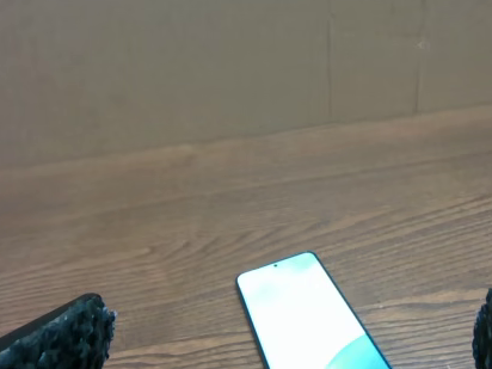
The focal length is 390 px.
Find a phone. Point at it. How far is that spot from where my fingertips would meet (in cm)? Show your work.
Where the fingertips would meet: at (294, 315), depth ≈ 9.5 cm
Phone: at (319, 351), depth ≈ 26.7 cm
Forward = object depth − fingertip depth = 26.7 − 9.5 = 17.2 cm
Right of the fingertips ≈ 1.5 cm
Down from the fingertips ≈ 8.6 cm
Total distance = √(forward² + right² + down²) = √(17.2² + 1.5² + 8.6²) = 19.3 cm
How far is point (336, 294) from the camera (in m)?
0.31
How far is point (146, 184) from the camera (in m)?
0.51
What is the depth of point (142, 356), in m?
0.28
